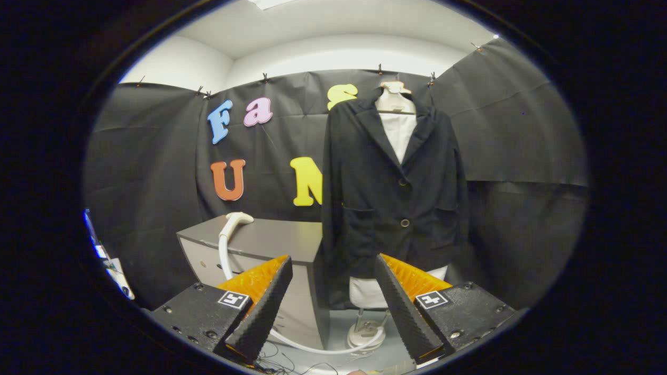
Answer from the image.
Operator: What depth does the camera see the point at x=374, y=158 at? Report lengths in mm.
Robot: 424 millimeters
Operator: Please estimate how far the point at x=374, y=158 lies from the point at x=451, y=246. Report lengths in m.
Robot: 0.388 meters
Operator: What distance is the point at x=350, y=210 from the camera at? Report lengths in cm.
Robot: 43.2 centimeters
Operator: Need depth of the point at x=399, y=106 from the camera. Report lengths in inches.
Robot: 17.5 inches
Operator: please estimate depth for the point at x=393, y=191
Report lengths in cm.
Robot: 42.0 centimeters
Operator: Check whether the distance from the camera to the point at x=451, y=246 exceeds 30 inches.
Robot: No
